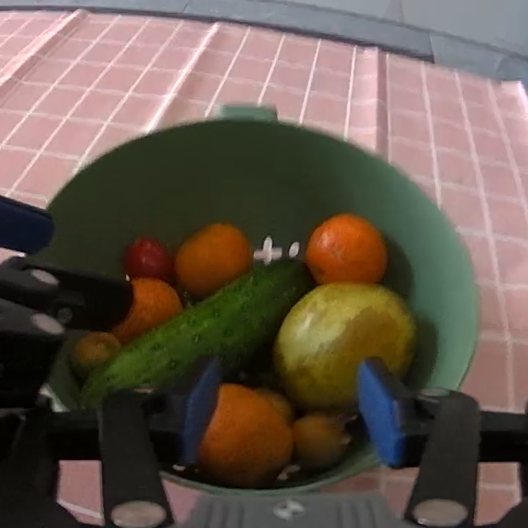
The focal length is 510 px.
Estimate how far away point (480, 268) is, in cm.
33.0
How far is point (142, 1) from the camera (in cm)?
151.6
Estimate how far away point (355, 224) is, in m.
0.261
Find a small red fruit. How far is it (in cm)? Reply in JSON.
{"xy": [147, 258], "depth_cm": 26.2}
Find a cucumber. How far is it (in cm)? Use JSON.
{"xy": [242, 317], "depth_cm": 22.8}
